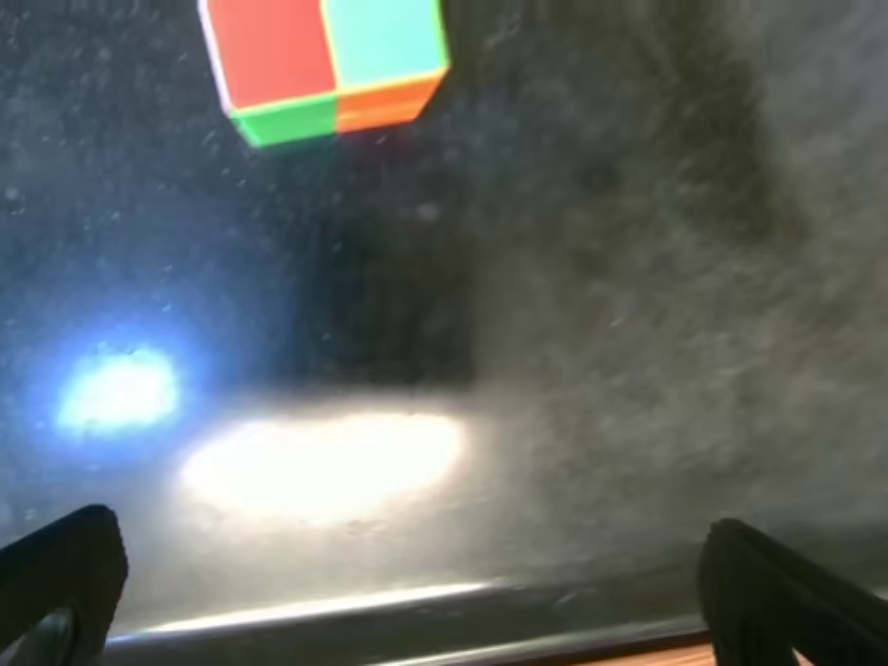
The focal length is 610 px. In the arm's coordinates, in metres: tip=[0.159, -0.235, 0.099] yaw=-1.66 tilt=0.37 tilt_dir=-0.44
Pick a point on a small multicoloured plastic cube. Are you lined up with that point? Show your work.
Small multicoloured plastic cube: at (330, 65)
Where the gripper would land: (376, 392)
Gap right in the image: about -0.014 m
Gap up in the image: about 0.083 m
Image right, in the arm's axes = (cos(yaw), sin(yaw)) = (cos(-1.66), sin(-1.66)) = (-0.089, -0.996)
Image up, in the arm's axes = (-sin(yaw), cos(yaw)) = (0.996, -0.089)
Move = gap right * image right + gap up * image up = -0.014 * (-0.089, -0.996) + 0.083 * (0.996, -0.089) = (0.084, 0.007) m
New position = tip + move = (0.159, -0.235) + (0.084, 0.007) = (0.243, -0.228) m
Length of the move = sqrt(0.084^2 + 0.007^2) = 0.084 m
Lined up (within 0.02 m)? 0.084 >= 0.02, so no
